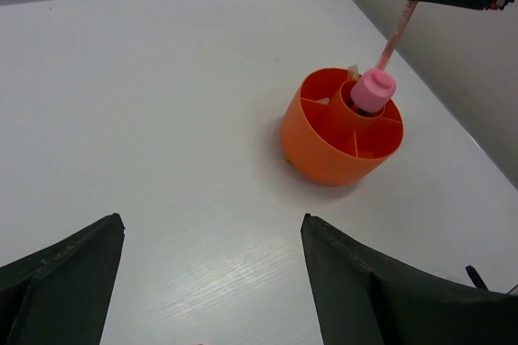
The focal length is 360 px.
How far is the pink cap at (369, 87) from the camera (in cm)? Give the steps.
Physical span ≈ 4.0 cm
Opposite edges: (359, 79), (385, 101)
Apparent span = √((385 - 359)² + (101 - 79)²) = 34 px
Depth = focal length · physical span / apparent span = 360 · 4.0 / 34 = 42.4 cm
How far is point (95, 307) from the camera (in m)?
0.120
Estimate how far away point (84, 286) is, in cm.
11.0
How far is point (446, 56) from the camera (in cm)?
69.8
